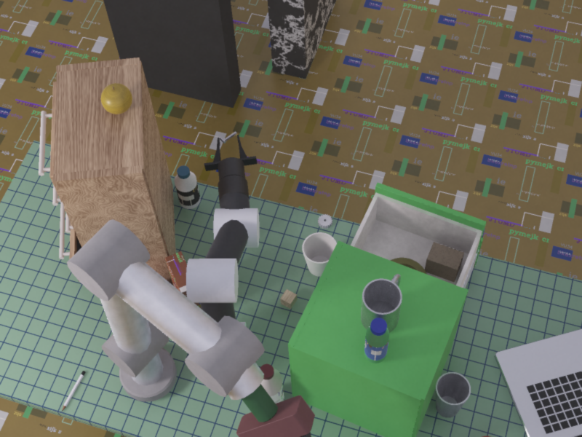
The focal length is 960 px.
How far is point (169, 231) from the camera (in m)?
2.238
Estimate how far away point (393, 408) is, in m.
1.917
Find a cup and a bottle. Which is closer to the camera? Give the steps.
Cup: at (318, 251), depth ≈ 229.1 cm
Bottle: at (377, 341), depth ≈ 177.1 cm
Compare the depths: 177.1 < 229.1
Closer: bottle
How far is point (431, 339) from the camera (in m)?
1.877
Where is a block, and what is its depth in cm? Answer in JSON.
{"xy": [288, 298], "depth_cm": 222.2}
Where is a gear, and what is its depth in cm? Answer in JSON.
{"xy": [324, 221], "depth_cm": 234.2}
